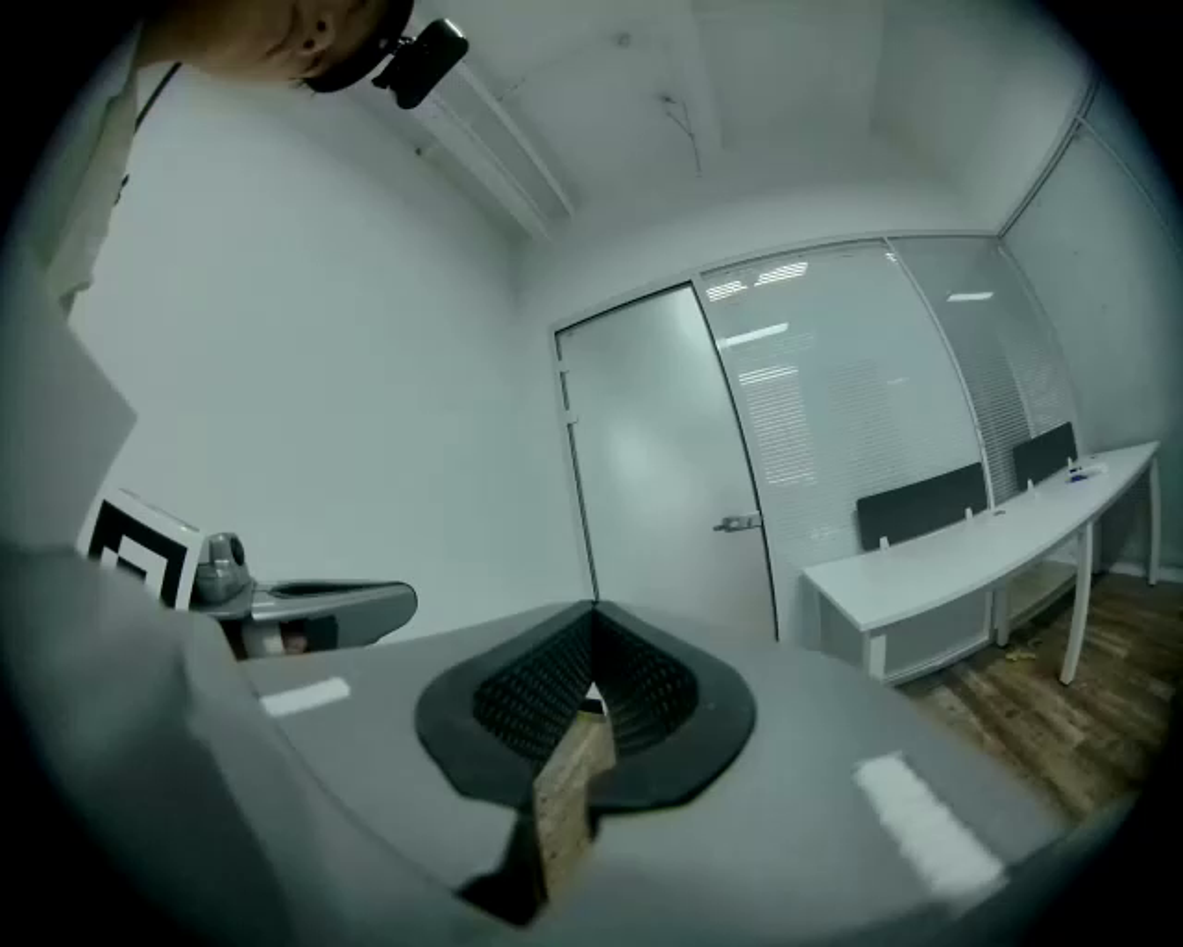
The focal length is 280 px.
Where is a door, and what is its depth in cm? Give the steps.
Location: (668, 465)
Edge pixels: (576, 481), (745, 451)
Apparent size = √((745 - 576)² + (481 - 451)²) = 172 px
Physical size ≈ 84.1 cm
Distance = focal length · physical size / apparent size = 280 · 84.1 / 172 = 136.9 cm
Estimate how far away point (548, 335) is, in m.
1.614
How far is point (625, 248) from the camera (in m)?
1.481
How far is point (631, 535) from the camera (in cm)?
132.8
